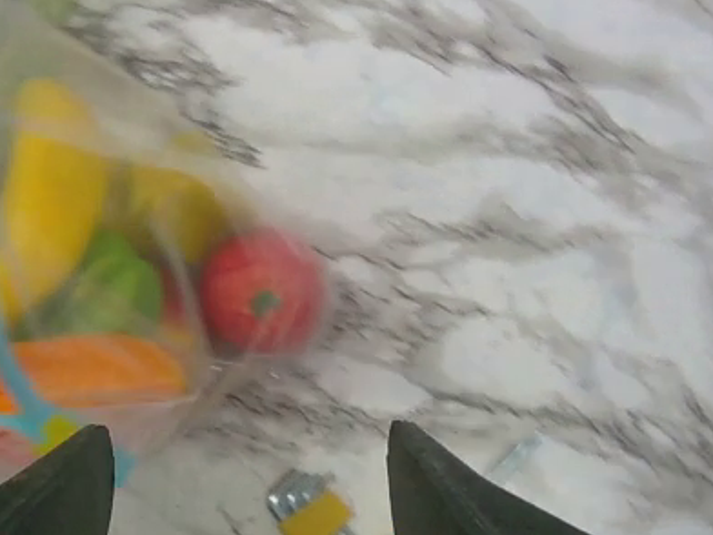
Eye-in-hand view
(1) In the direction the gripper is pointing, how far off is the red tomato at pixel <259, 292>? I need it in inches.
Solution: Still 5.8 inches.
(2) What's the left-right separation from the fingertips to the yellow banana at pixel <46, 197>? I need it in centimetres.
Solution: 8.1 centimetres to the left to line up with the yellow banana at pixel <46, 197>.
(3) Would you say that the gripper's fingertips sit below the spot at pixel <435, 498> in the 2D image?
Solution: No.
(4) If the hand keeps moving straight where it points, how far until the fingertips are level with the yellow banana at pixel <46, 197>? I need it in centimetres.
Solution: 13.8 centimetres ahead.
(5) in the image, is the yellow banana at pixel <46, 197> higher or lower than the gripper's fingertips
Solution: The yellow banana at pixel <46, 197> is higher in the image.
